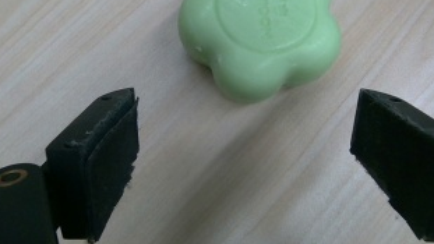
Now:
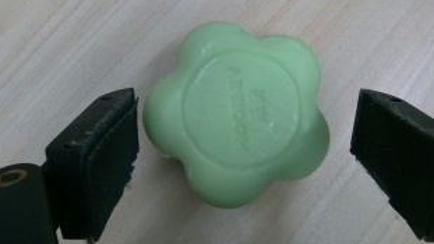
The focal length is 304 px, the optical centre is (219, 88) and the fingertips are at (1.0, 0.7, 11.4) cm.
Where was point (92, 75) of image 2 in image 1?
[126, 7]
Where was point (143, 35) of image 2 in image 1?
out of view
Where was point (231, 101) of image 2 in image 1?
out of view
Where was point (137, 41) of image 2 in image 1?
out of view
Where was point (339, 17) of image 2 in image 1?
out of view
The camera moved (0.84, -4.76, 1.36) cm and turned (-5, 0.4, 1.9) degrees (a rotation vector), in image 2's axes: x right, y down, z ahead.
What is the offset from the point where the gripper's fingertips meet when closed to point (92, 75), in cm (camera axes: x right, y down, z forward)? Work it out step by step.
Same point in image 1: (126, 7)
Lens distortion: small
With the camera's turn undone = (126, 7) rotated by (5, -0.4, -1.9) degrees = (118, -19)
Parallax in y = -19 - 75 = -94 px
Pixels from centre = -19 - 88 = -107 px
Depth = (focal length * move down - pixels from centre * move ahead) / parallax = (304 * (-4.76) - (-107) * 1.36) / (-94) = (-1447.04 - (-145.52)) / (-94) = -1301.52 / (-94) = 13.8 cm
Right of the camera = (x - centre x) * depth / focal length = (92 - 219) * 13.8 / 304 = -5.8 cm
Down from the camera = (y - centre y) * depth / focal length = (75 - 88) * 13.8 / 304 = -0.6 cm
From the fingertips = (right, down, depth) - fingertips = (-5.8, -0.6, 13.8) - (1.0, 0.7, 11.4) = (-6.8, -1.3, 2.4) cm
Between the fingers? no
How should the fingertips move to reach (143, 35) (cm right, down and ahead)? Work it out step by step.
Same point in image 1: out of view, so can't triangulate
Depth ≈ 13.6 cm
Right of the camera = (x - centre x) * depth / focal length = (143 - 219) * 13.6 / 304 = -3.4 cm
Down from the camera = (y - centre y) * depth / focal length = (35 - 88) * 13.6 / 304 = -2.4 cm
From the fingertips = (right, down, depth) - fingertips = (-3.4, -2.4, 13.6) - (1.0, 0.7, 11.4) = (-4.4, -3.1, 2.2) cm
Between the fingers? no
